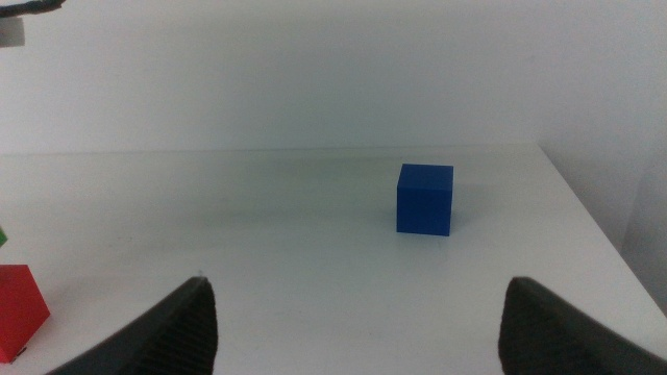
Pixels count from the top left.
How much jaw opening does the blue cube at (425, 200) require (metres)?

Best guess: 0.049 metres.

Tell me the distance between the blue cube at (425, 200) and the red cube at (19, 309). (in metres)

Roughly 0.332 metres.

